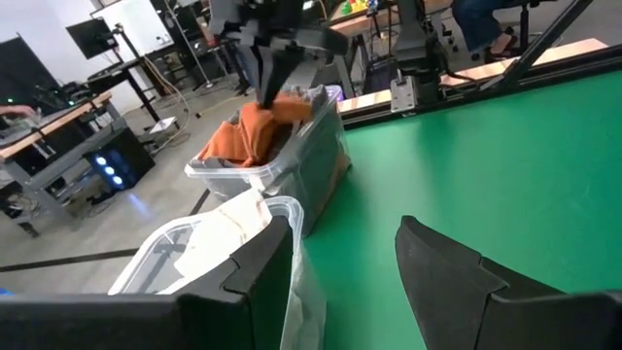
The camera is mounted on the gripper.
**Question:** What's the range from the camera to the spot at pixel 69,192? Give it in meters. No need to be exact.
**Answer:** 3.11 m

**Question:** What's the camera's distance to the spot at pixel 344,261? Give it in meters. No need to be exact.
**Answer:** 0.44 m

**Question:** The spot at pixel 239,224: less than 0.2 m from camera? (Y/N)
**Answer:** N

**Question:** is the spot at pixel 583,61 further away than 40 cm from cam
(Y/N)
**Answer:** Y

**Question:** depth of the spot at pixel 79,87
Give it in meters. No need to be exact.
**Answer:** 3.42 m

